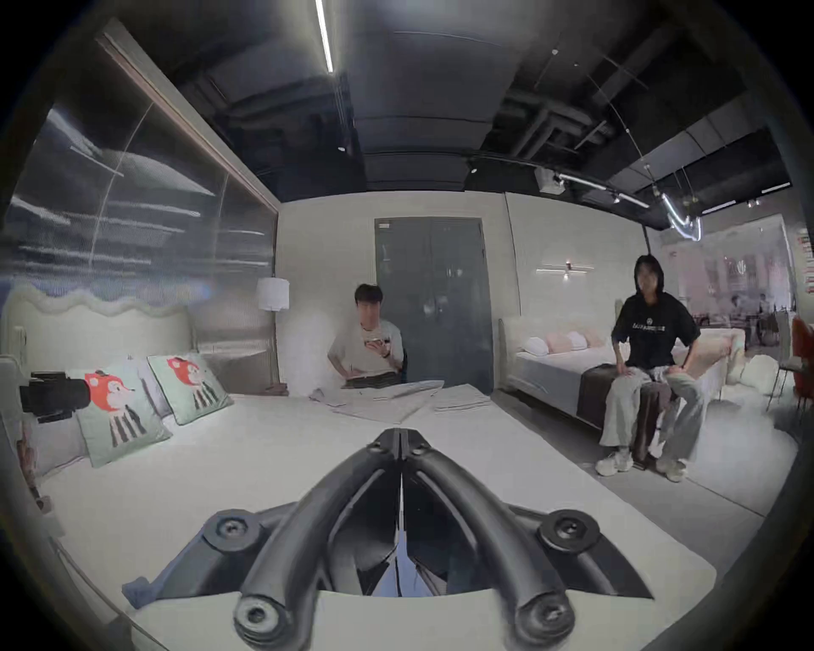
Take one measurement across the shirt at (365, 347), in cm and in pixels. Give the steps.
True size ≈ 34.7 cm
Edges: (363, 328), (368, 376)
Apparent size = sqrt((368 - 363)^2 + (376 - 328)^2) = 48 px
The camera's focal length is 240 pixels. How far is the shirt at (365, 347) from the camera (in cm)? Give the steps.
Distance from the camera = focal length * true size / apparent size = 240 * 34.7 / 48 = 173.5 cm
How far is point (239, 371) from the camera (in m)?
1.970
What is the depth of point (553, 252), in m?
3.058
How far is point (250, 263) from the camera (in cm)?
229.0
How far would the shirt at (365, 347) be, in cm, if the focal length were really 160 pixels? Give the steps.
Distance from the camera = focal length * true size / apparent size = 160 * 34.7 / 48 = 115.7 cm
